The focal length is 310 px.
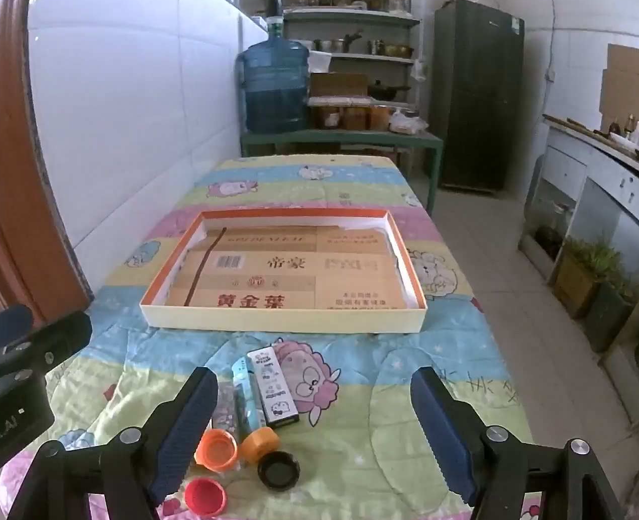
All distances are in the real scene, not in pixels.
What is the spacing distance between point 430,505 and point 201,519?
165mm

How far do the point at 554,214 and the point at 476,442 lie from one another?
5.512 ft

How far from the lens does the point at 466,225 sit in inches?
65.92

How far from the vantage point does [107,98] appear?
0.339 metres

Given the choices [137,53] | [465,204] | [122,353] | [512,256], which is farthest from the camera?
[465,204]

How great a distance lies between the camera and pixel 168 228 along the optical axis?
504 mm

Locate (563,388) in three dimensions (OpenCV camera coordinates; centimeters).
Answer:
(83.3, 41.1, 74.0)

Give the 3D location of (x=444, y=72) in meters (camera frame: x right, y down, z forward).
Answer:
(0.863, -1.331, 1.756)

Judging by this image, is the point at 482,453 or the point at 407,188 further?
the point at 407,188

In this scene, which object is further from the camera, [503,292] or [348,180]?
[503,292]

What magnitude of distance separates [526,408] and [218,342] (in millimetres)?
920

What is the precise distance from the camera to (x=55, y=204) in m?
0.271

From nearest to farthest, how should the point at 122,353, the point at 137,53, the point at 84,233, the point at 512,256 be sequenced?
the point at 122,353 → the point at 84,233 → the point at 137,53 → the point at 512,256

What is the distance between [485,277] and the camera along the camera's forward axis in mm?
1264

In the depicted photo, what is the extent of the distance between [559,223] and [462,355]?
1.465 m

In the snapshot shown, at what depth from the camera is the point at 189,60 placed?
59.7cm

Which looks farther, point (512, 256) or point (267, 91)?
point (512, 256)

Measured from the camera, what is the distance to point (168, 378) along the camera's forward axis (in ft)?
0.824

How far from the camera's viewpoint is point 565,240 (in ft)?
3.500

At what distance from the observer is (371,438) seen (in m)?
0.211

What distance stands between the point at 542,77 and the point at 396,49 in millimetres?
1104

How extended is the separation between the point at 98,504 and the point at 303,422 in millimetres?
193

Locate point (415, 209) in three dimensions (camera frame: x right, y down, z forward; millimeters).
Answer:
(181, -98, 565)
